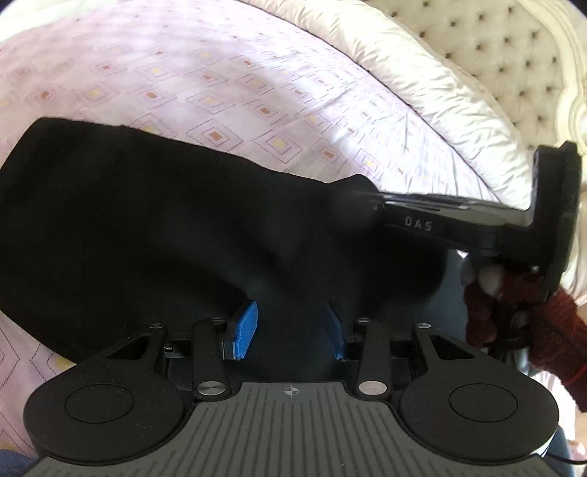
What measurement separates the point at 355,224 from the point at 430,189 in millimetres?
229

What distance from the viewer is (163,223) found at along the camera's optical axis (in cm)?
14.0

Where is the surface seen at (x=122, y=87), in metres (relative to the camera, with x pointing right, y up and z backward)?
(-0.160, 0.149, -0.195)

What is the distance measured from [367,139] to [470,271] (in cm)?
22.3

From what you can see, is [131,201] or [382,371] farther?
[131,201]

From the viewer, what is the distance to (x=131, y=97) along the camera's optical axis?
19.5 centimetres

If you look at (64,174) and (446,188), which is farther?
(446,188)

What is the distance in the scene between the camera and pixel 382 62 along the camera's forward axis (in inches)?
19.13

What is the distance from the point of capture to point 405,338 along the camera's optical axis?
0.280 ft

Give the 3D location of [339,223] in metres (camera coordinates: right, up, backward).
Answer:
(0.035, 0.014, -0.193)

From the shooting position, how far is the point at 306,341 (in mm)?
154

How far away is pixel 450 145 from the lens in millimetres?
533

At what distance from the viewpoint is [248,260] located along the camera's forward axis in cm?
15.9

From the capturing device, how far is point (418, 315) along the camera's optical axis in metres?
0.179

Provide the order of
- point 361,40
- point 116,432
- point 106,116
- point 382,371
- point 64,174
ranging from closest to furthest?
point 116,432, point 382,371, point 64,174, point 106,116, point 361,40

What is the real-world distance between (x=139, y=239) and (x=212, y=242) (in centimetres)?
4.2

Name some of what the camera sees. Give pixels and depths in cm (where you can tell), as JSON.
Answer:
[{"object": "pink patterned bedsheet", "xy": [220, 92], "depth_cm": 25.0}, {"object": "tufted headboard", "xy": [506, 48]}, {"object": "black pants", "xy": [147, 220], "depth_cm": 13.7}, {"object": "dark red sleeve", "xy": [557, 333]}]

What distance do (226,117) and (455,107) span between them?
52.7cm
